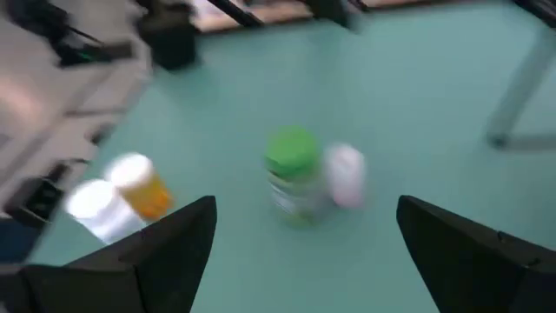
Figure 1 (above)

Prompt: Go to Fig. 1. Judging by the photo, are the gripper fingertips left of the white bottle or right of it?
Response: Right

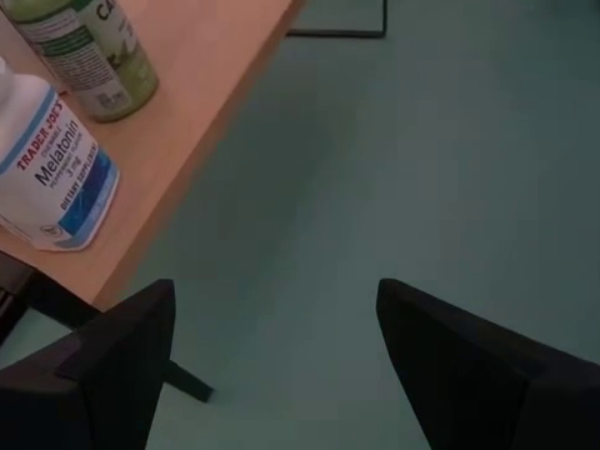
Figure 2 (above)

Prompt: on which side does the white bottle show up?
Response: Left

